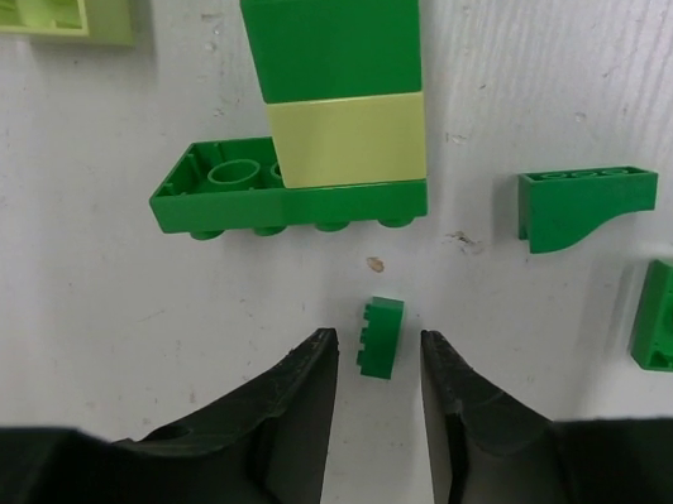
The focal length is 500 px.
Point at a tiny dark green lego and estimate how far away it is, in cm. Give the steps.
Location: (383, 313)
Endpoints: (373, 377), (386, 298)
Apparent size = √((386 − 373)² + (377 − 298)²) = 80 px
Physical size ≈ 2.5 cm
Depth = focal length × physical size / apparent size = 500 × 2.5 / 80 = 15.6 cm
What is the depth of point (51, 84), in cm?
13.3
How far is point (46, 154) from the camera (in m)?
0.139
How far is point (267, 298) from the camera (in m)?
0.152
